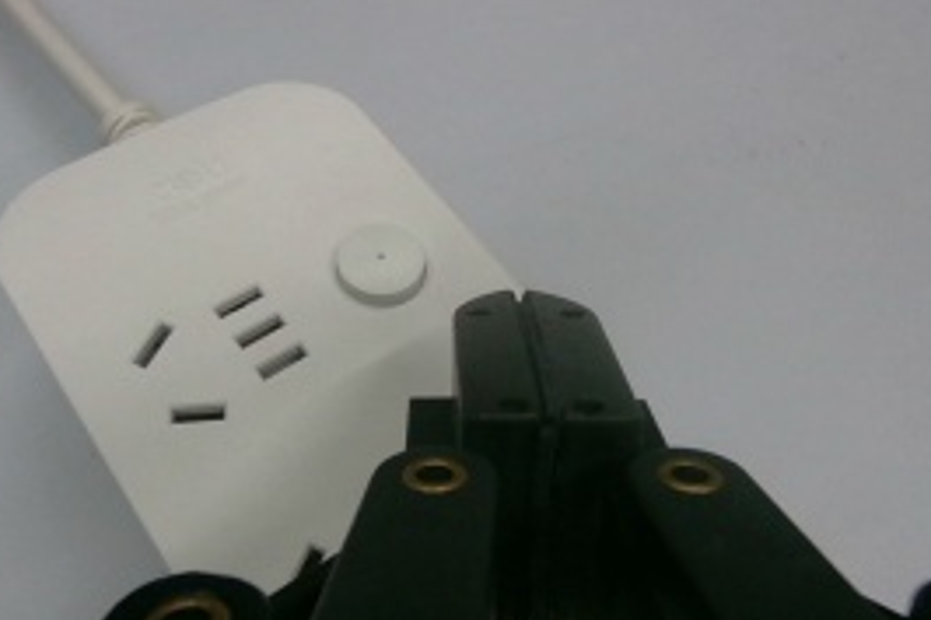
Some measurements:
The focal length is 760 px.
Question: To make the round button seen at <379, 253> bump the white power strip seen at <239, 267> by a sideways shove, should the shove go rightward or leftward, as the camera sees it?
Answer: leftward

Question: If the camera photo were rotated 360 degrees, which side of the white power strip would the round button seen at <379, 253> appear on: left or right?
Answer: right

